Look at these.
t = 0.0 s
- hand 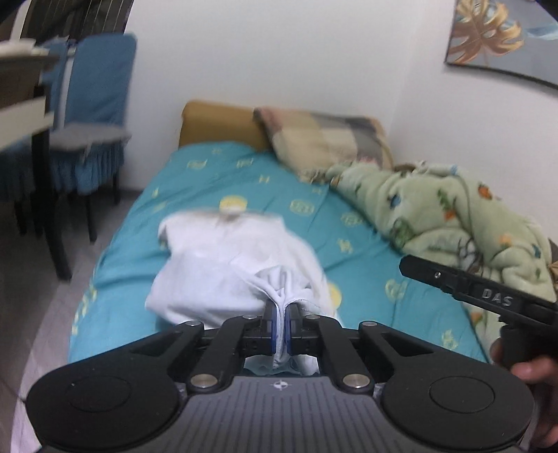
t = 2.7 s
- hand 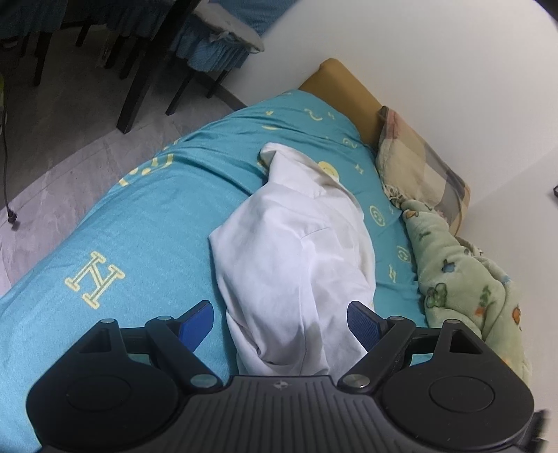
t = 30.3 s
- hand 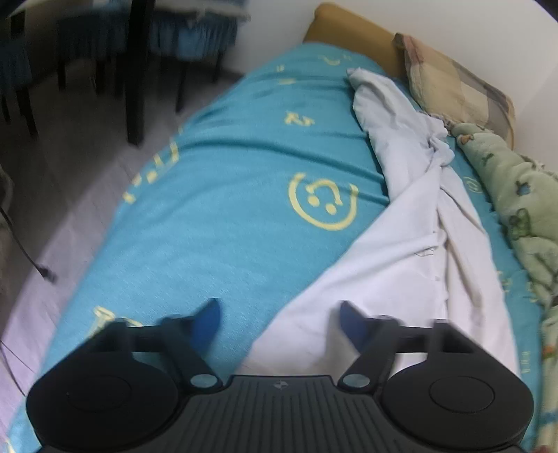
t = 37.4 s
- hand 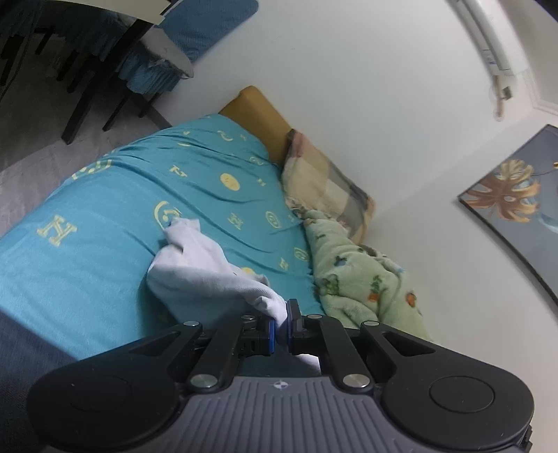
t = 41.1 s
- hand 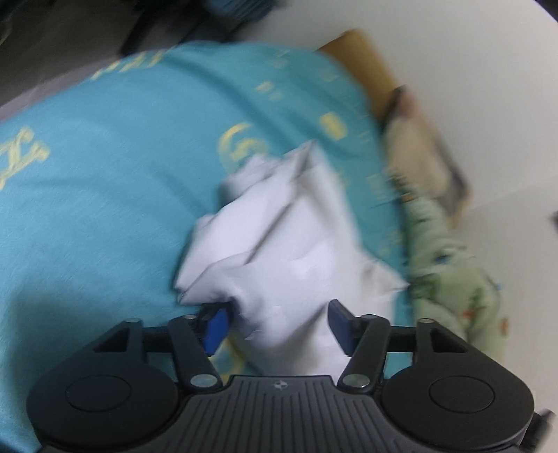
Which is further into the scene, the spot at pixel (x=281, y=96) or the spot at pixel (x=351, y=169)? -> the spot at pixel (x=351, y=169)
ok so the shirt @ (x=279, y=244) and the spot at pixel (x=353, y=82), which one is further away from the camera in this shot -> the spot at pixel (x=353, y=82)
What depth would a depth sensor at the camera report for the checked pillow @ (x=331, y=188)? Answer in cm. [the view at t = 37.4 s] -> approx. 129.9 centimeters
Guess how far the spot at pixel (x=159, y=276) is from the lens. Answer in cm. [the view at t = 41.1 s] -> approx. 15.3 centimeters
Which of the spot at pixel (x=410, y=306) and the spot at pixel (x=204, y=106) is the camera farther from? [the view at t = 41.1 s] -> the spot at pixel (x=410, y=306)
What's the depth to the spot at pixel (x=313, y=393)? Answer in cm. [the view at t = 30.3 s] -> approx. 5.6 centimeters
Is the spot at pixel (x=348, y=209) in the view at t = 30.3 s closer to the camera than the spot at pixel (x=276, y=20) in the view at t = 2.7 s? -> yes
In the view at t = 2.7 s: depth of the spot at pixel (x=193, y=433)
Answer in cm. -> approx. 4.1 centimeters
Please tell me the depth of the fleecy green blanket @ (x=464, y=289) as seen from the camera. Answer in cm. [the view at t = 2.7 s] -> approx. 58.2 centimeters
